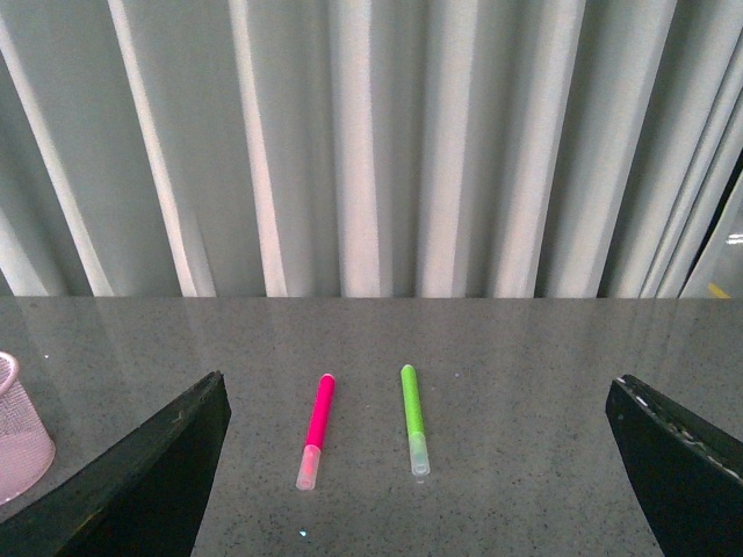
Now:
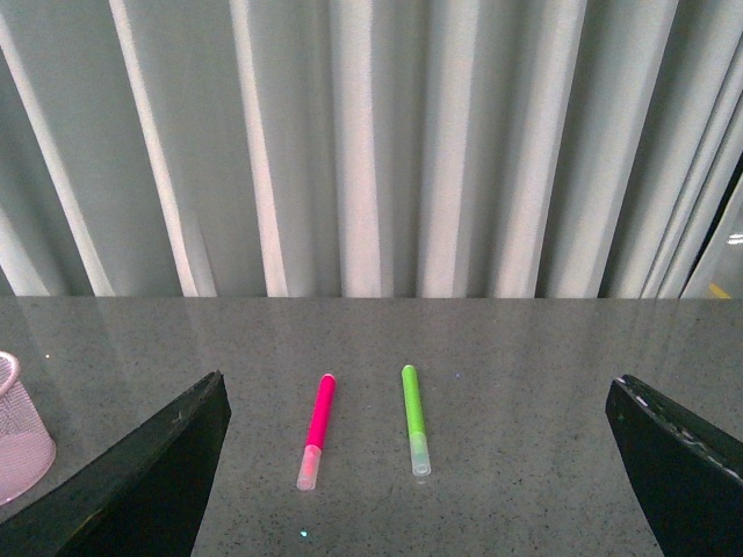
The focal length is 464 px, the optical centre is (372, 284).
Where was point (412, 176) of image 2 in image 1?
[411, 176]
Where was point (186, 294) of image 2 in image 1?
[185, 294]
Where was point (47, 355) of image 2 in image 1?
[46, 355]
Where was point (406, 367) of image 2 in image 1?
[406, 367]
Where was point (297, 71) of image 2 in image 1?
[296, 71]
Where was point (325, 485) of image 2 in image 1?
[324, 485]
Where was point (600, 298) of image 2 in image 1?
[599, 298]
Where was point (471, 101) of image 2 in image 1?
[470, 101]
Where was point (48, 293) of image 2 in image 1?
[47, 293]
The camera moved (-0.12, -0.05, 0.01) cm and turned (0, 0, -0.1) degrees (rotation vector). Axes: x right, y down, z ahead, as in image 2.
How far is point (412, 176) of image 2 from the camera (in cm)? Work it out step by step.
Match in image 1: (411, 176)
Lens distortion: small
Corrected for the turn = (411, 176) rotated by (0, 0, 0.1) degrees = (411, 176)
Parallax in x = 411 - 412 = -1 px, too small to triangulate
Depth ≈ 62.5 cm
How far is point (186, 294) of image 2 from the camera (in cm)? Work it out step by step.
Match in image 1: (185, 294)
Lens distortion: small
Corrected for the turn = (185, 294) rotated by (0, 0, 0.1) degrees = (185, 294)
Parallax in x = 185 - 186 = -1 px, too small to triangulate
Depth ≈ 68.1 cm
